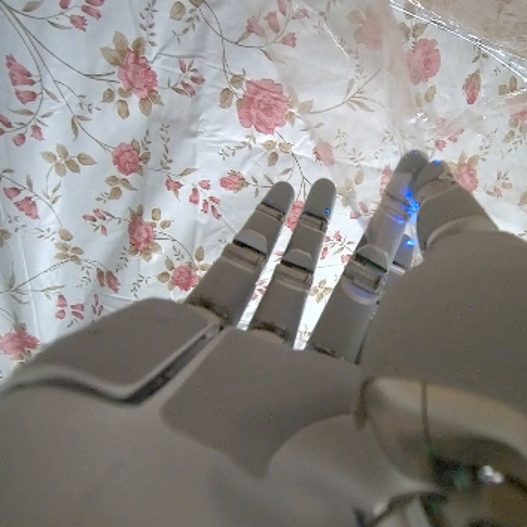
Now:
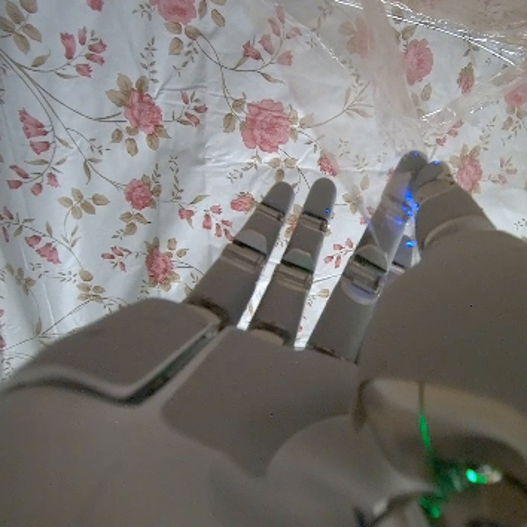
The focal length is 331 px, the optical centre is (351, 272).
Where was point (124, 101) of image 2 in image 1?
[118, 61]
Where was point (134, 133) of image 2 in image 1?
[127, 95]
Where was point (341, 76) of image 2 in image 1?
[345, 66]
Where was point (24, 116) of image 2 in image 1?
[11, 62]
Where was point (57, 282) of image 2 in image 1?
[34, 237]
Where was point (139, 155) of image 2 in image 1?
[130, 119]
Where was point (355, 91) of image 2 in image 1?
[357, 83]
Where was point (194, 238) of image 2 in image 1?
[179, 212]
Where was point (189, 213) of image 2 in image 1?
[177, 185]
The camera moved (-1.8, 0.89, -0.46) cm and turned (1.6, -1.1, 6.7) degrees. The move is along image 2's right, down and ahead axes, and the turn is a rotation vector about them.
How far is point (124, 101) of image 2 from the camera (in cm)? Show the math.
In image 1: (118, 61)
Lens distortion: small, but non-square pixels can throw off triangulation
Depth ~ 53.1 cm
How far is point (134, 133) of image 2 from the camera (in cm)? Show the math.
In image 1: (127, 95)
Lens distortion: small, but non-square pixels can throw off triangulation
Depth ~ 55.3 cm
